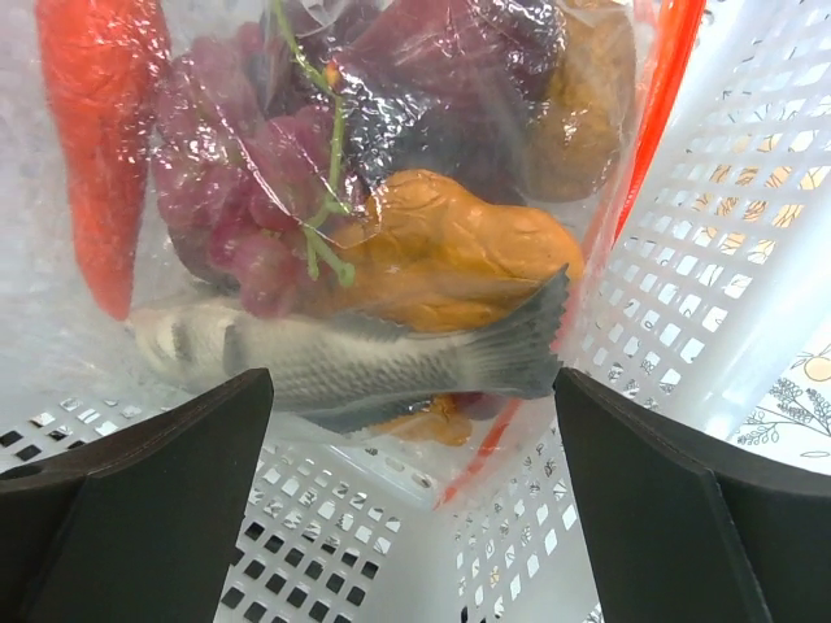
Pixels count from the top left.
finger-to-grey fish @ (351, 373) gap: 3.6 cm
